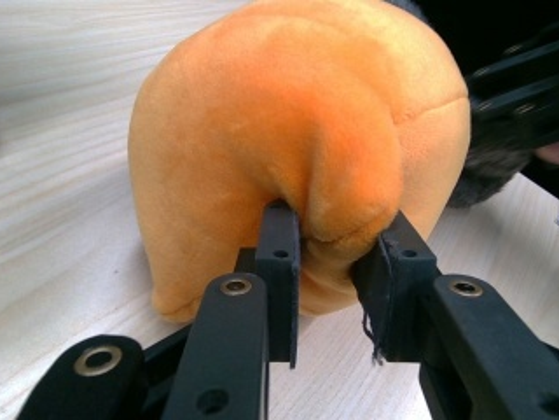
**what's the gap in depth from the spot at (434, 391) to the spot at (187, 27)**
About 0.246m.

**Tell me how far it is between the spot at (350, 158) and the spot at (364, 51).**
About 0.039m.

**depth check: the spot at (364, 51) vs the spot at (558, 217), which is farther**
The spot at (558, 217).

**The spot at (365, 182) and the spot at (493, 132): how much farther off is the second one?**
About 0.101m.

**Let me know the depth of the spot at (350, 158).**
About 0.081m.

